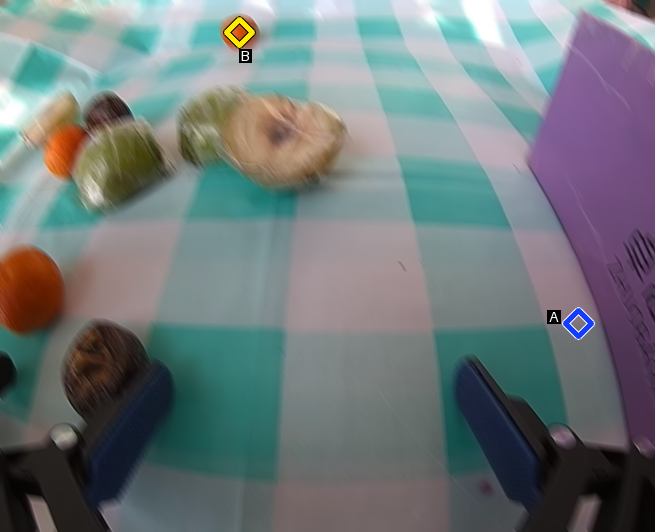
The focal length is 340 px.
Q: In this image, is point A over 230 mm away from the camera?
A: no
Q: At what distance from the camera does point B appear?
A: From the viewpoint of this photo, point B is 319 mm away.
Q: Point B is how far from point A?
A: The distance from point A to point B is 420 mm.
